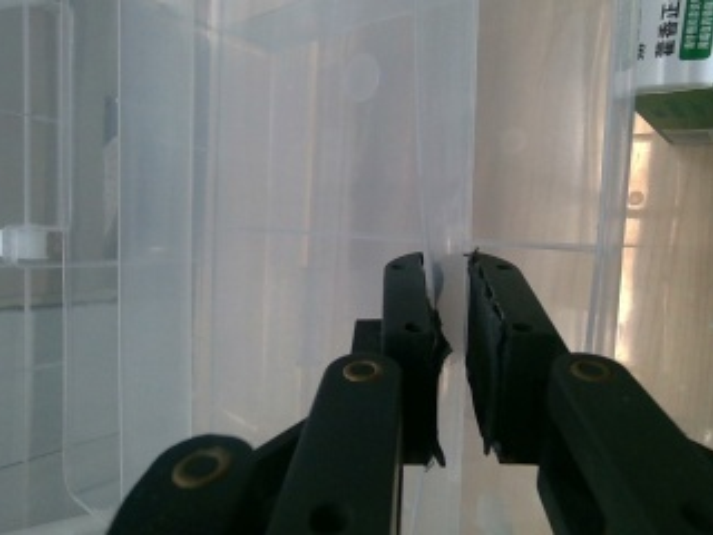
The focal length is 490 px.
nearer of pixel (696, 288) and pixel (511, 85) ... pixel (696, 288)
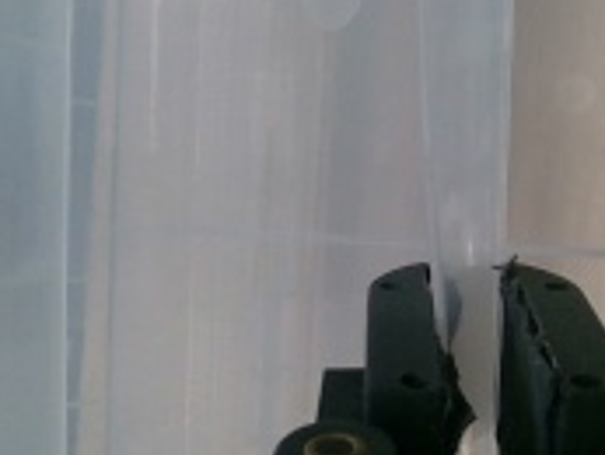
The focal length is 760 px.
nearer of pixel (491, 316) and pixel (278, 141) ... pixel (491, 316)
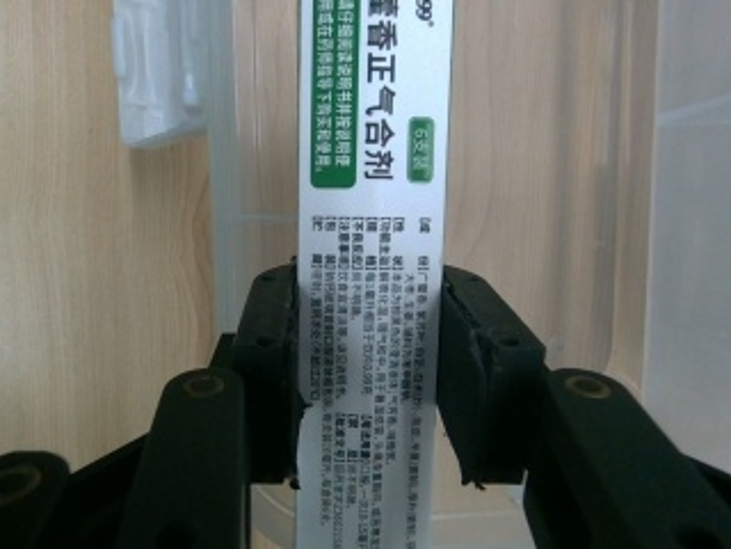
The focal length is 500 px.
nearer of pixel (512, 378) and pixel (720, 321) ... pixel (512, 378)
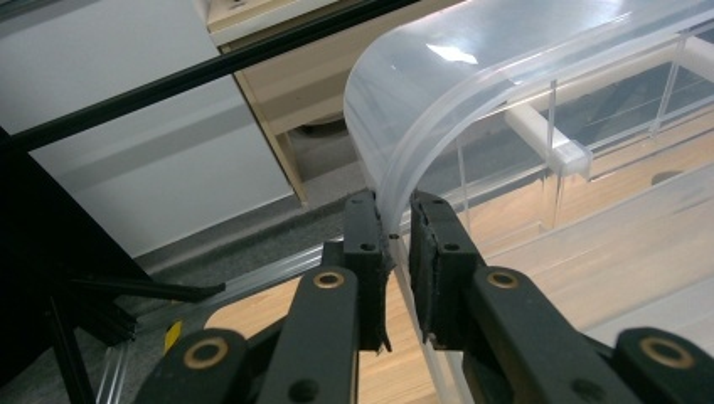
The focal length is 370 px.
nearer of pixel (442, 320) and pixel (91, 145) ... pixel (442, 320)
